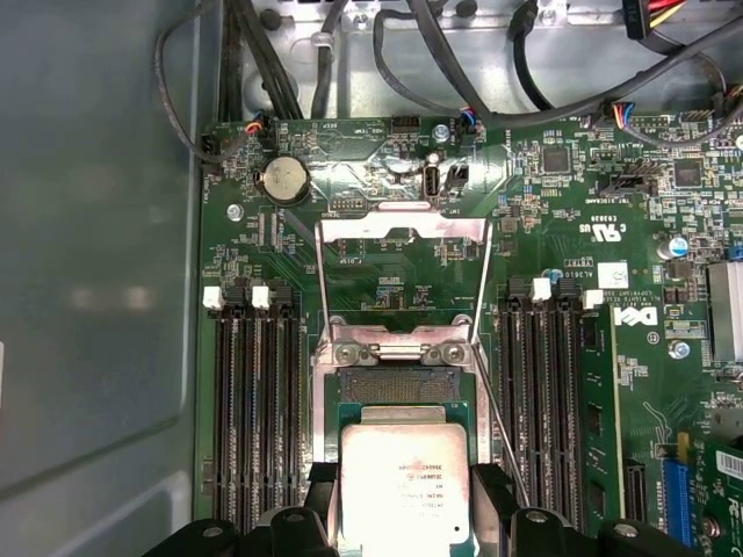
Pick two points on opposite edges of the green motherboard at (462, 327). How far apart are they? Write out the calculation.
Real span ≈ 22.4 cm
Edges: (200, 322), (712, 333)
Apparent span = √((712 − 200)² + (333 − 322)²) = 512 px
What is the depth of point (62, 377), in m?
0.12
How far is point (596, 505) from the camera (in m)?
0.18
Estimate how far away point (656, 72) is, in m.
0.19
